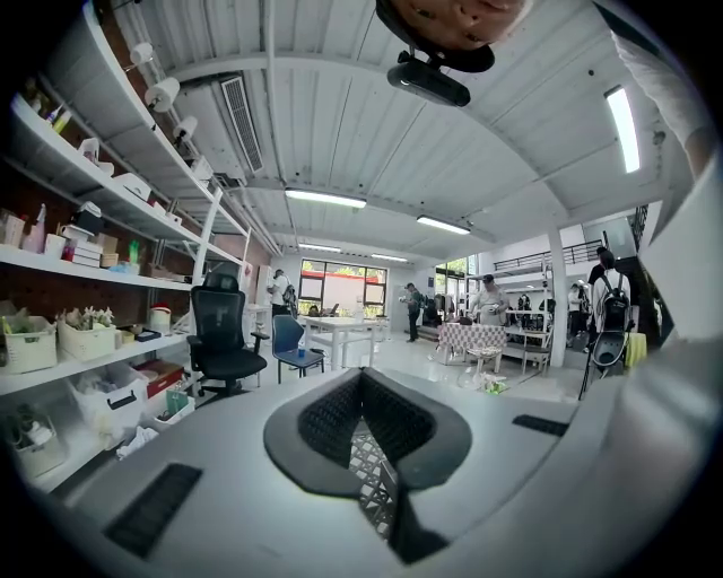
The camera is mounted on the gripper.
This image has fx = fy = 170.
Looking at the surface at [446, 264] and the surface at [513, 231], what sits nearer the lens is the surface at [513, 231].
Of the two, the surface at [270, 369] and the surface at [299, 224], the one nearest the camera is the surface at [270, 369].
The z-distance from the camera to the surface at [453, 376] is 7.4ft.
The surface at [270, 369] and the surface at [453, 376] sit about 8.9ft from each other.
